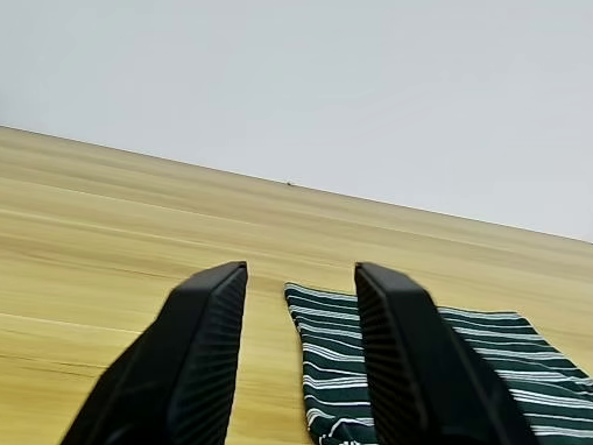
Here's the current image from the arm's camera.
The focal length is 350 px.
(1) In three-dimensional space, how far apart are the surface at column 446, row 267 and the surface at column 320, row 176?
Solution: 357 mm
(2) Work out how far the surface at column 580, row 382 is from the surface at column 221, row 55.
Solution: 731 mm
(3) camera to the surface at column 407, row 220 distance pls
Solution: 748 mm
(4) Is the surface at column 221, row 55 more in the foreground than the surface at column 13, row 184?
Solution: no
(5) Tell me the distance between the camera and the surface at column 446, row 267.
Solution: 548 mm
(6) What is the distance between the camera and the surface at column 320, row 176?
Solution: 805 mm
